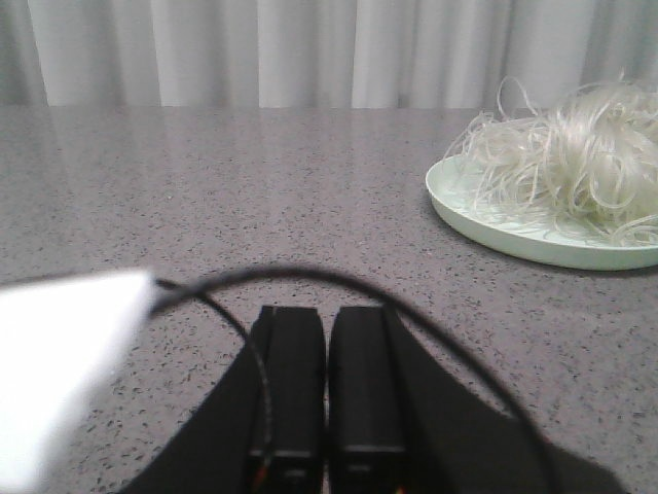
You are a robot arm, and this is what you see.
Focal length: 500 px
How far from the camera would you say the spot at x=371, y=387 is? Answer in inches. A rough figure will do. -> 3 inches from the camera.
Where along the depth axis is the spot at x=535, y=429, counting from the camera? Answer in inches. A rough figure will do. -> It's 8 inches away.
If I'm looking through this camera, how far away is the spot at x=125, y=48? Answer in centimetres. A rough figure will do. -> Maybe 68 centimetres.
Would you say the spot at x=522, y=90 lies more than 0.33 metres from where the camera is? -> Yes
